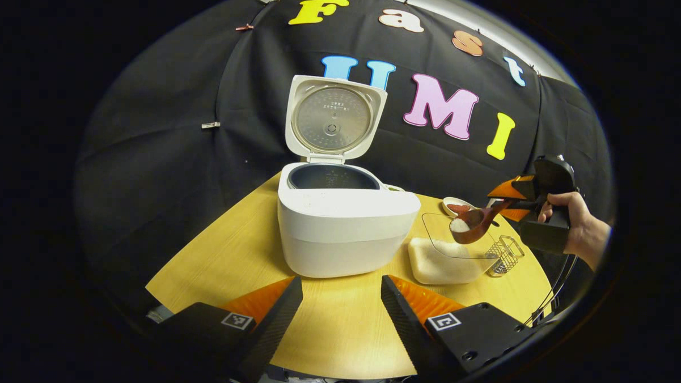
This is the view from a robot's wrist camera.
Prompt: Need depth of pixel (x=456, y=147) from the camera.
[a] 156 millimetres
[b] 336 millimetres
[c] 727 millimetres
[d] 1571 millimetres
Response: c

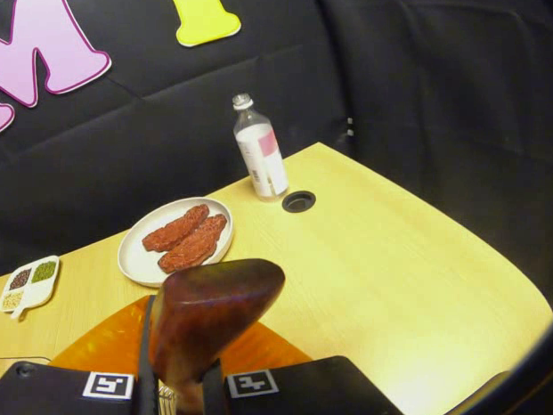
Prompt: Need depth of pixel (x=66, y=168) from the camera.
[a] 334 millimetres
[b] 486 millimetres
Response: b

